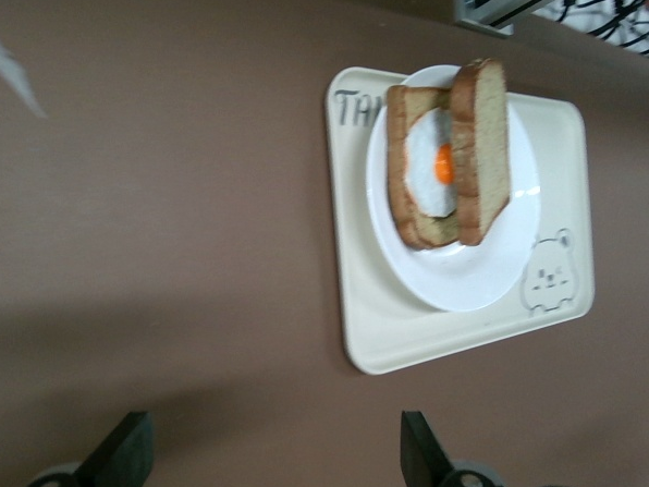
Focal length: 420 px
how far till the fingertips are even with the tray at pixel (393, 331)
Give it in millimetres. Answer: 221 millimetres.
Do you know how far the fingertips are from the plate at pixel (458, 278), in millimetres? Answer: 309 millimetres.
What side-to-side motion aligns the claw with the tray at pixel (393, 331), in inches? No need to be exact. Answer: Right by 4 inches.
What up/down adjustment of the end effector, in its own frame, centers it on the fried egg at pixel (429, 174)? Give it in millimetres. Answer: Up by 117 millimetres.
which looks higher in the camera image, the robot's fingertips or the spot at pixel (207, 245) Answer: The spot at pixel (207, 245).
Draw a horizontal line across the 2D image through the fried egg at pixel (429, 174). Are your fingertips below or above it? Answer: Below.
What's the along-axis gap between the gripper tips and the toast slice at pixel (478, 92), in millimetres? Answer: 174 millimetres.
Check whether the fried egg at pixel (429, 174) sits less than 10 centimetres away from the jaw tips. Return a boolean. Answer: False
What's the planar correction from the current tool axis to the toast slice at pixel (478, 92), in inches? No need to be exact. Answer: Right by 6 inches, up by 7 inches.
